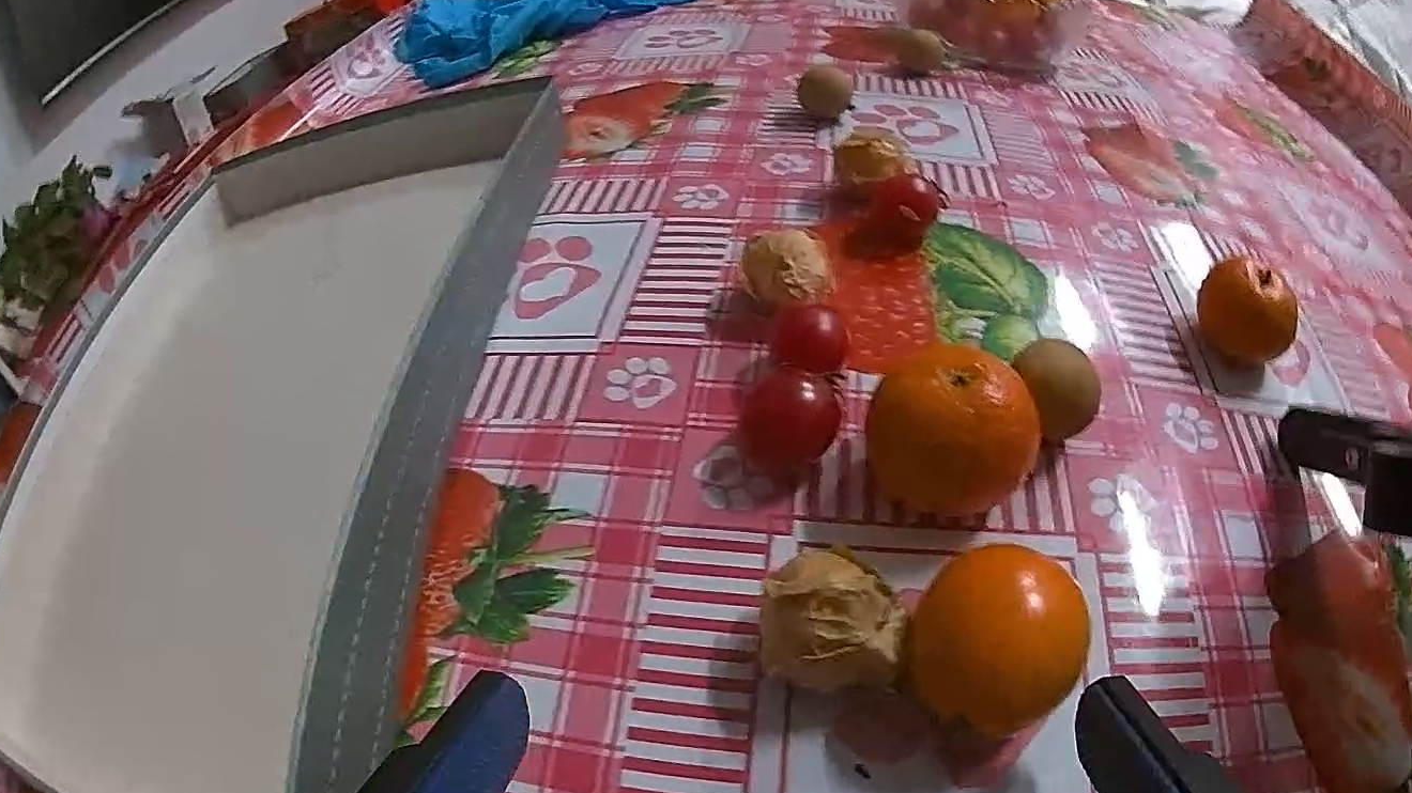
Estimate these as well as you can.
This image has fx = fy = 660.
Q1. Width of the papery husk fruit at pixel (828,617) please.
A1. 27 mm

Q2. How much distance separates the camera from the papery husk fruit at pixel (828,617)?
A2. 116 mm

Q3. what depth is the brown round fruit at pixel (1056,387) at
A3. 151 mm

